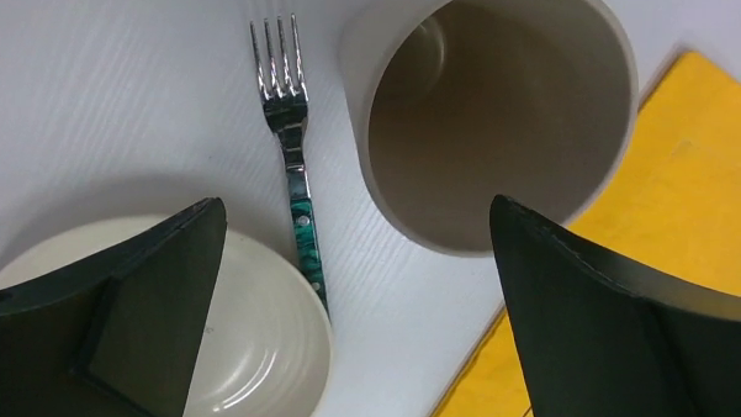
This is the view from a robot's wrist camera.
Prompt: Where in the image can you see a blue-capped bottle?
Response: can't see any blue-capped bottle

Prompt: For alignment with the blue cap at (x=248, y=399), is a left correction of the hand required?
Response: no blue cap visible

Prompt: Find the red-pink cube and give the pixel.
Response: no red-pink cube in this image

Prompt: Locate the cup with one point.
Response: (x=495, y=110)

